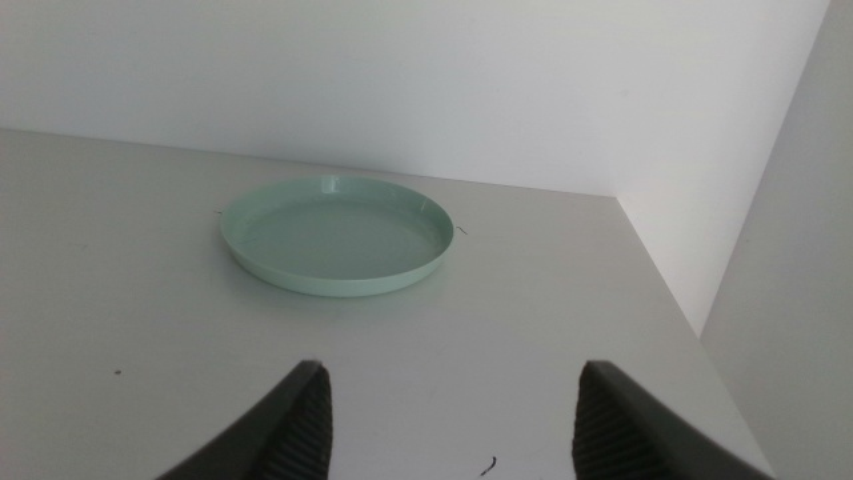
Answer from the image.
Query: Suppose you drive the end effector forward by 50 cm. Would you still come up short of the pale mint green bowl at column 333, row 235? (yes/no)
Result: No
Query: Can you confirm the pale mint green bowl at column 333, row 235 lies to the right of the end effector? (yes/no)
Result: No
